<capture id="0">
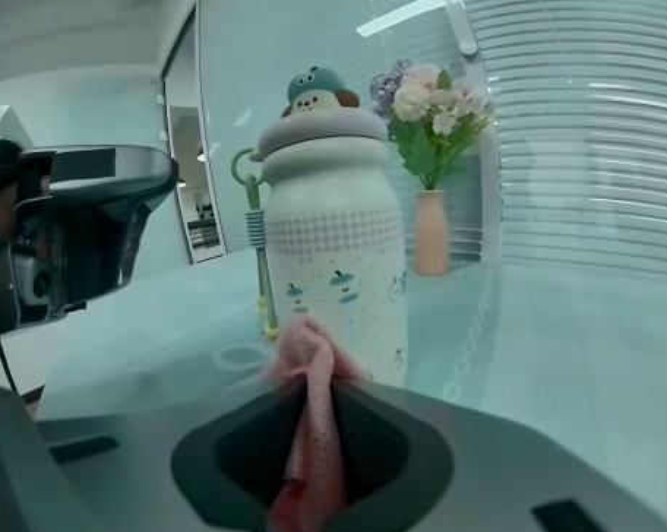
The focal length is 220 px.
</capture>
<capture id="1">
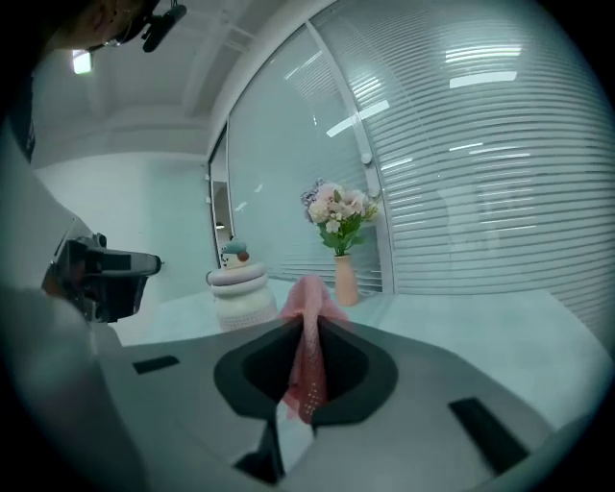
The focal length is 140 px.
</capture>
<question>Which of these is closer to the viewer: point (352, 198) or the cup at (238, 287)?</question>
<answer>The cup at (238, 287).</answer>
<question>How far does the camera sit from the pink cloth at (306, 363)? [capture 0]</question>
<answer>About 10.4 cm.</answer>
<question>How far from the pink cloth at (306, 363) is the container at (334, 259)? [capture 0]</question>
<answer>About 5.6 cm.</answer>
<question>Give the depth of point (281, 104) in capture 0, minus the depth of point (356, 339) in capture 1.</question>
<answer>50.2 cm.</answer>
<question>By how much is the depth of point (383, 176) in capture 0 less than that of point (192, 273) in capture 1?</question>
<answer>138.8 cm.</answer>
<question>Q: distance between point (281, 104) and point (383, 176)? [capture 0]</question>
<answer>About 67.8 cm.</answer>
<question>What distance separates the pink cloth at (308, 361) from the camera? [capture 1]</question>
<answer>About 8.6 cm.</answer>
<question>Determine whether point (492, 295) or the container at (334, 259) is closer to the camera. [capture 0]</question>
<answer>The container at (334, 259).</answer>
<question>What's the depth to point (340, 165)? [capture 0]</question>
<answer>About 8.3 cm.</answer>
